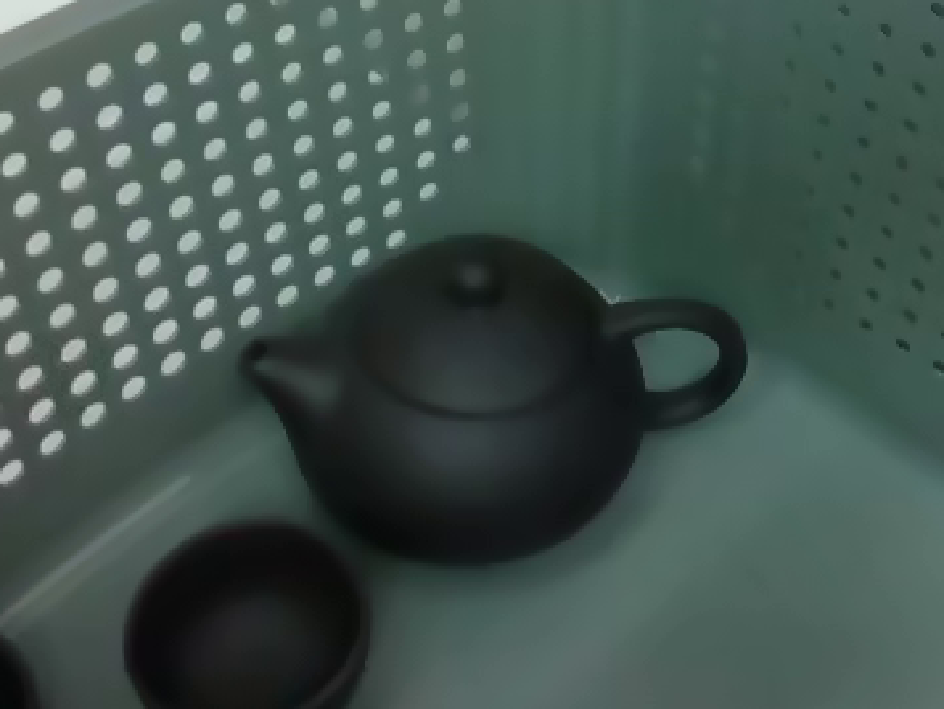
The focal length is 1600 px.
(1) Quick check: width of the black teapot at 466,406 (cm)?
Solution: Approximately 8.1 centimetres
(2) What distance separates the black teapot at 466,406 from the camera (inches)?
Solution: Approximately 13.1 inches
